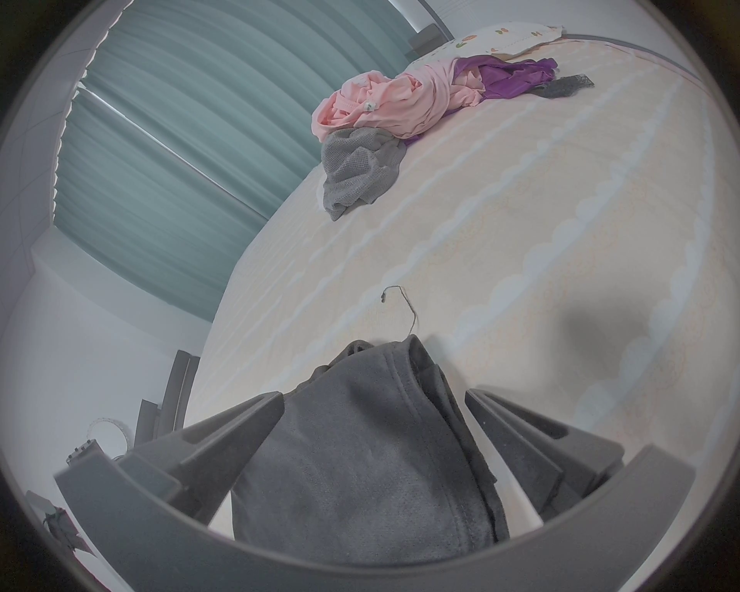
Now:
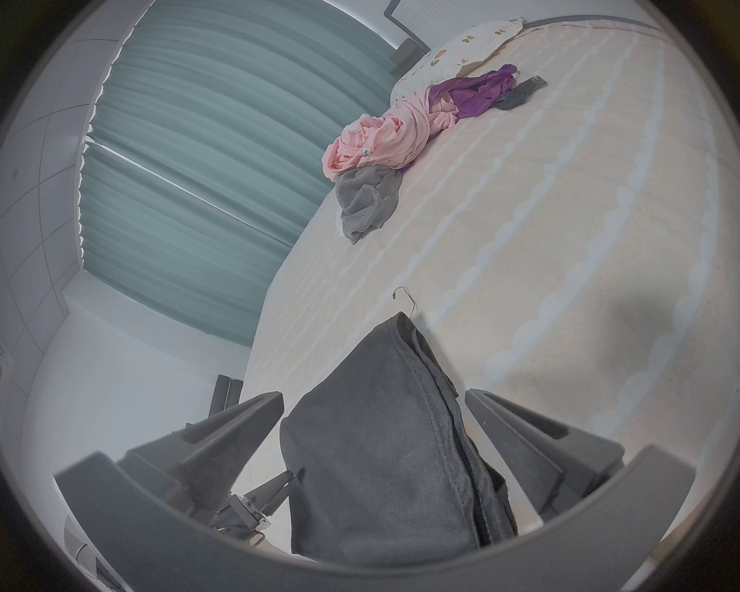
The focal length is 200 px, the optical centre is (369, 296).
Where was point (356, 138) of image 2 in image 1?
[359, 92]
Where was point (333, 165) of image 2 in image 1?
[325, 122]
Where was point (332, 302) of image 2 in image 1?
[298, 290]
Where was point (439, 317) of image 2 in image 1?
[456, 346]
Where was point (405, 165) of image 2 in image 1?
[412, 137]
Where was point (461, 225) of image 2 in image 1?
[495, 211]
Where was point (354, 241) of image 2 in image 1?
[335, 216]
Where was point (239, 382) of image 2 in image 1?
[197, 359]
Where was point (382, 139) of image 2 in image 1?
[392, 95]
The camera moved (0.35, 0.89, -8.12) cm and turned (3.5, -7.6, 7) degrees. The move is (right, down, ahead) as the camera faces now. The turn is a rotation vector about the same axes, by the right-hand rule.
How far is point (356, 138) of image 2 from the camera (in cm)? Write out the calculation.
Same point in image 1: (359, 92)
Lens distortion: too large to triangulate
Depth ≈ 32.7 cm
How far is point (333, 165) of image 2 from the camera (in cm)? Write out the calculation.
Same point in image 1: (325, 122)
Lens distortion: too large to triangulate
Depth ≈ 37.4 cm
